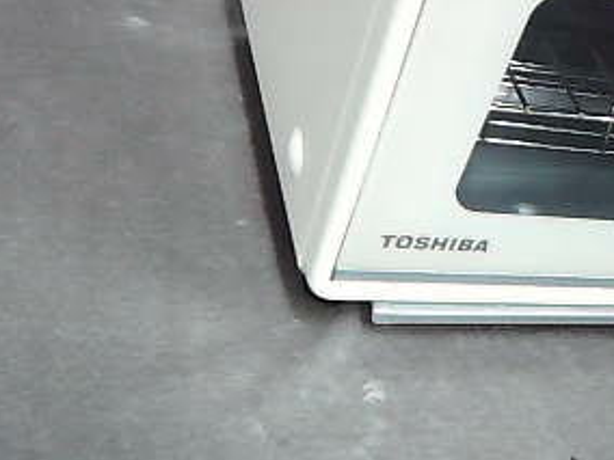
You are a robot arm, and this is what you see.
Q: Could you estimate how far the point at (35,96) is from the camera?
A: 43.9 centimetres
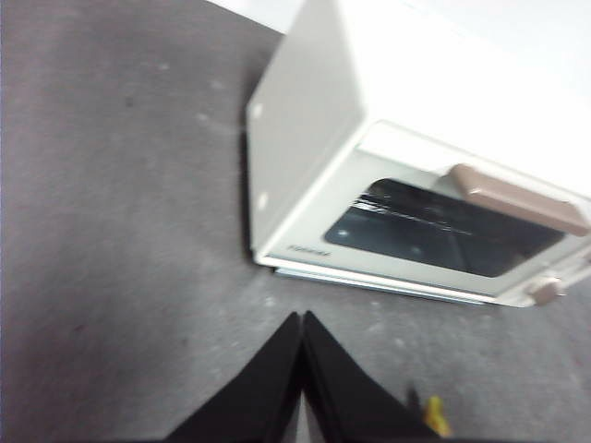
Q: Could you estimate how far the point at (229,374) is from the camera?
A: 32.5 centimetres
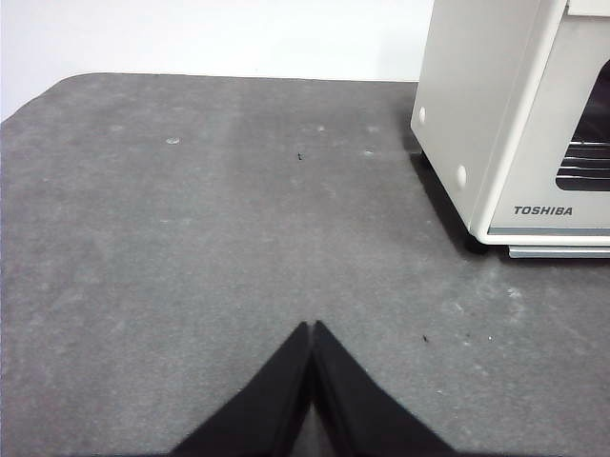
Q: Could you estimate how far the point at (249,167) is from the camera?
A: 44.8 centimetres
